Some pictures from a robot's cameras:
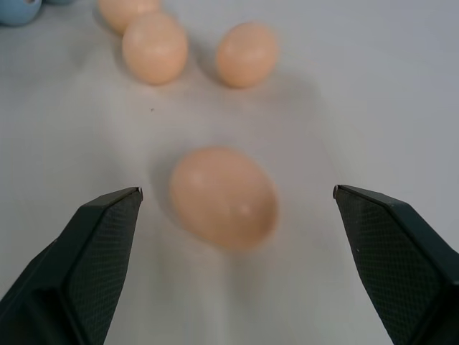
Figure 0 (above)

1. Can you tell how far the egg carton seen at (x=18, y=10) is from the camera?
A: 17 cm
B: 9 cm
A
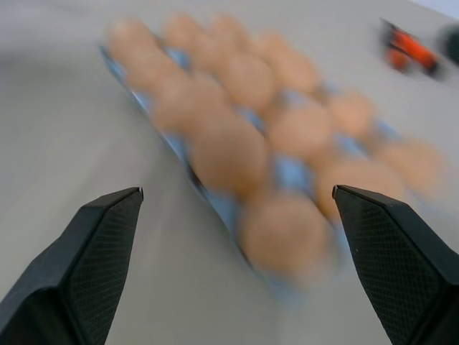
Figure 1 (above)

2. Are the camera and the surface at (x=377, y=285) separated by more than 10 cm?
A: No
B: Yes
A
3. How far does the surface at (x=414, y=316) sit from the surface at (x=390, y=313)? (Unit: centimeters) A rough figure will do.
1 cm
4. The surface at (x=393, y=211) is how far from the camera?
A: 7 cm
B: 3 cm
A
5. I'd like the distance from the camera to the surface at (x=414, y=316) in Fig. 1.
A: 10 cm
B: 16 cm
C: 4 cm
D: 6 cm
D
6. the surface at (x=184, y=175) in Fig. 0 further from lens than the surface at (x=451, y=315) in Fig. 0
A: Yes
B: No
A
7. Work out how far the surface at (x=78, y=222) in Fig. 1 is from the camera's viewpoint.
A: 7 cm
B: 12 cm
A
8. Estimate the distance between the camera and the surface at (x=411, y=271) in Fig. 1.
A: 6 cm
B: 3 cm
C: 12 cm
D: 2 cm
A
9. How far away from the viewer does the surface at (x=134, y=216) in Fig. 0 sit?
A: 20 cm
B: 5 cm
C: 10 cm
C
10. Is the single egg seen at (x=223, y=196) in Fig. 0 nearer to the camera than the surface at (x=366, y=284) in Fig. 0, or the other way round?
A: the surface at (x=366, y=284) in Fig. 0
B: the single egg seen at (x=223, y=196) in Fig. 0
A
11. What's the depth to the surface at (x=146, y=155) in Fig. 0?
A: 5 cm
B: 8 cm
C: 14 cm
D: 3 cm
C
